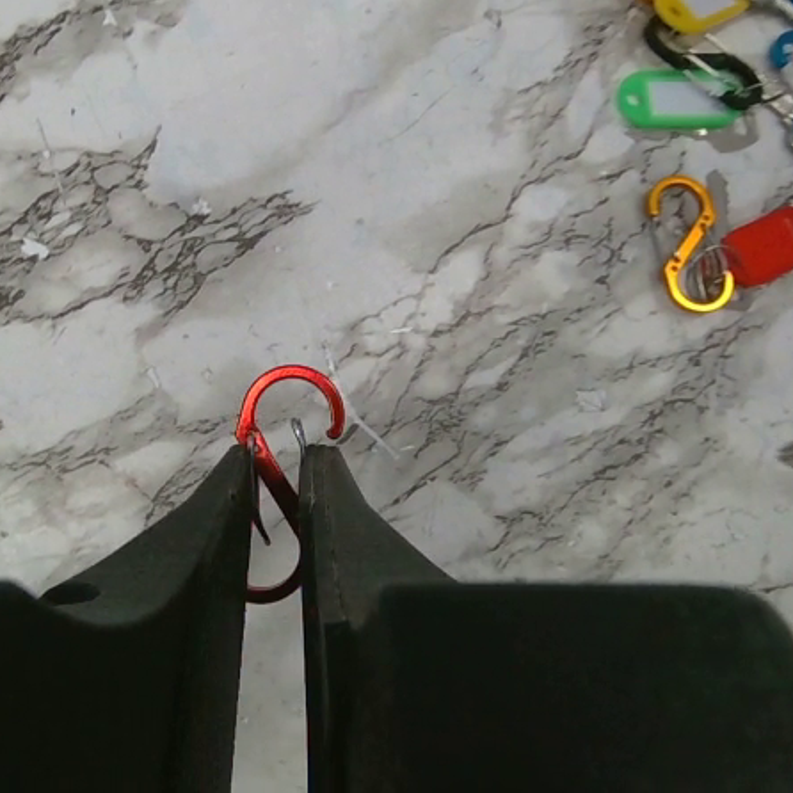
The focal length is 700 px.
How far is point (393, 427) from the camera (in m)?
0.229
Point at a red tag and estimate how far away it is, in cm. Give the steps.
Pixel: (779, 240)
Edges: (759, 217), (785, 272)
Span in the image = √((785 - 759)² + (272 - 217)²) = 61 px
Actual span ≈ 2.2 cm
Depth = focal length × actual span / span in the image = 700 × 2.2 / 61 = 25.2 cm
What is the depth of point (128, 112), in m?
0.235
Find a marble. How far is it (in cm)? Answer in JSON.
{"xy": [72, 184], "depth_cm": 22.9}
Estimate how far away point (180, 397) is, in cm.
22.2
